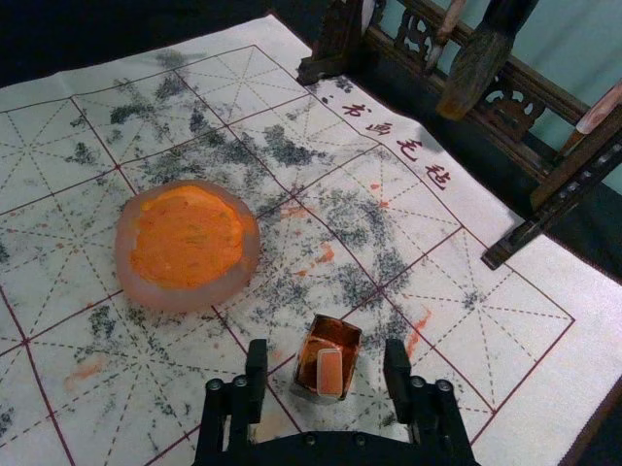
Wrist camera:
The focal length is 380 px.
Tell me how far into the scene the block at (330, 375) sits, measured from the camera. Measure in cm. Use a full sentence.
Relative to the camera, the block at (330, 375) sits at a depth of 18.9 centimeters.

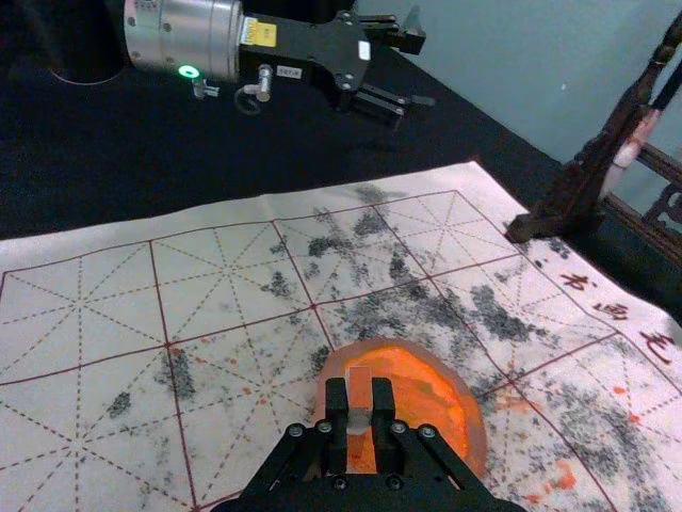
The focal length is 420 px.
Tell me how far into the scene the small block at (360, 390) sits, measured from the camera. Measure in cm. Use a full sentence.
Relative to the camera, the small block at (360, 390) sits at a depth of 14.7 centimeters.

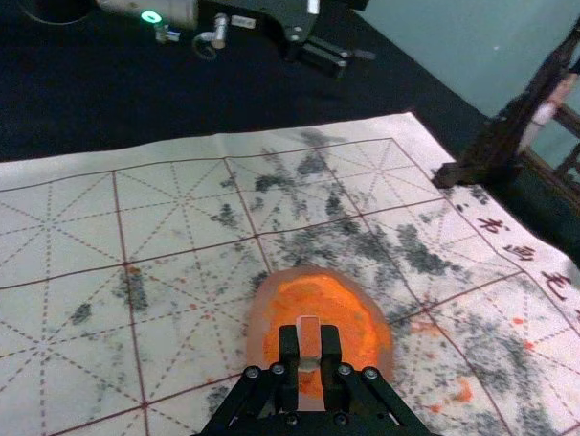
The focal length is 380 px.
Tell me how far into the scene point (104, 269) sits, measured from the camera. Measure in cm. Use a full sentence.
Relative to the camera, point (104, 269) sits at a depth of 26.1 centimeters.

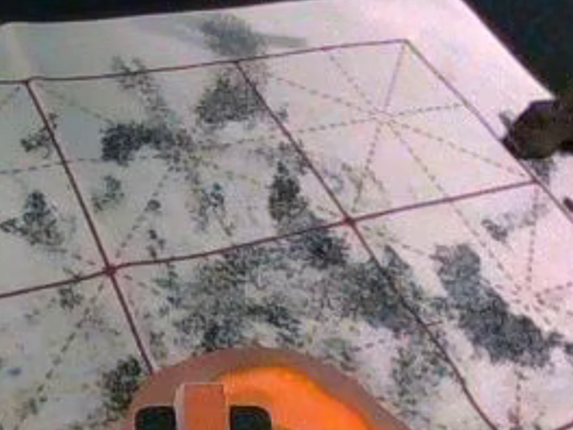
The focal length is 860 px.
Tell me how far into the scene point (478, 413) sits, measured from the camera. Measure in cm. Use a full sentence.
Relative to the camera, point (478, 413) sits at a depth of 28.8 centimeters.

